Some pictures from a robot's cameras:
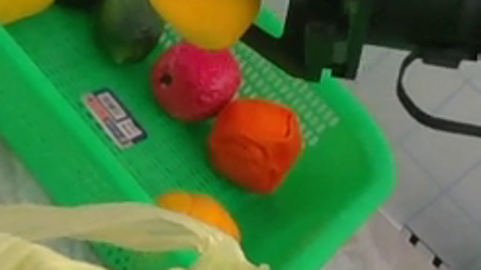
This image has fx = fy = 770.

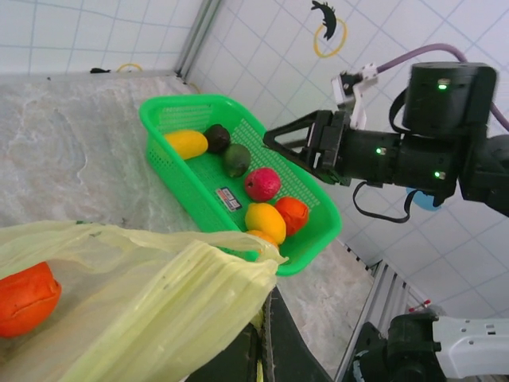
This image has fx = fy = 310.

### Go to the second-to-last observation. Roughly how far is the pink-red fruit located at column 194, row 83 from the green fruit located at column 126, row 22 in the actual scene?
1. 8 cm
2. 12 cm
1. 8 cm

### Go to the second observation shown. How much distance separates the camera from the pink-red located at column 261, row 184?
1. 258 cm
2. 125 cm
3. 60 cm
3. 60 cm

